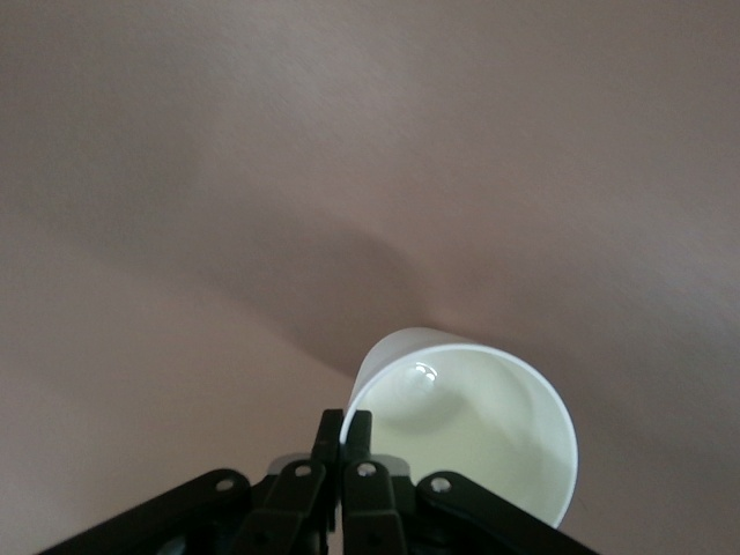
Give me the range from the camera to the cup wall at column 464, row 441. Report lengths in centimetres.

21.5 cm.

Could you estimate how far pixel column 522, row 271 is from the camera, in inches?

9.0 in.

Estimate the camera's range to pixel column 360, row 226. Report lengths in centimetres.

23.7 cm.

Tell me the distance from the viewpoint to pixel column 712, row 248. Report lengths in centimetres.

21.1 cm.

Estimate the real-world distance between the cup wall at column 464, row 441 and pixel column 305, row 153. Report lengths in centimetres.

16.5 cm.

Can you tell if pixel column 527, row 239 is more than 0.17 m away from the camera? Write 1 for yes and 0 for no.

1

